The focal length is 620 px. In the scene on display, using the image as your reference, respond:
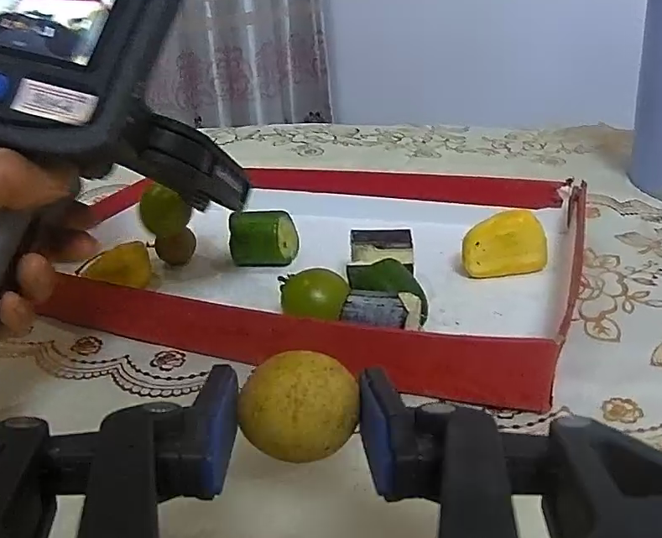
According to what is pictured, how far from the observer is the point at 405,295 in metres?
0.273

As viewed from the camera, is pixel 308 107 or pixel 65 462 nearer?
pixel 65 462

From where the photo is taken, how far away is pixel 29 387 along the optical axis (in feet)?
0.920

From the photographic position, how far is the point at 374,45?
4.477 feet

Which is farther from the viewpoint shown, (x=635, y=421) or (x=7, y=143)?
(x=635, y=421)

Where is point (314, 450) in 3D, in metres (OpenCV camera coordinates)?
(-0.003, 0.038, 0.126)

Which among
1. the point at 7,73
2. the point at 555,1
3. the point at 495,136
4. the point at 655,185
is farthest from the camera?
the point at 555,1

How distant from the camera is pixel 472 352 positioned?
0.240 m

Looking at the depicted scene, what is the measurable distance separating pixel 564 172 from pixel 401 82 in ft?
2.971

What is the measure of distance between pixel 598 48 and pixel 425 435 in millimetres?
1189

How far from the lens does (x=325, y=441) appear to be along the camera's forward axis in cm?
12.6

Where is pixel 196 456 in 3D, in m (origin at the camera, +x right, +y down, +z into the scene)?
(-0.020, 0.028, 0.089)

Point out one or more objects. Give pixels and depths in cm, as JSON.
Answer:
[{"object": "eggplant block", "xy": [382, 246], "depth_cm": 32.8}, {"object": "green tomato-like fruit", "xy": [314, 291], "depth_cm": 29.5}, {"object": "red-rimmed tray", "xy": [282, 326], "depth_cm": 26.8}, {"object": "round yellow-brown fruit", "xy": [298, 405], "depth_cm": 12.5}]

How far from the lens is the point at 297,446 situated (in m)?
0.125

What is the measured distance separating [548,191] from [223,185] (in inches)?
8.65

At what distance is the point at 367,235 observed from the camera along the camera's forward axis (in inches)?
13.30

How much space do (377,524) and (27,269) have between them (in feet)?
0.513

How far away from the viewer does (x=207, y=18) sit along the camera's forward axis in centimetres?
125.9
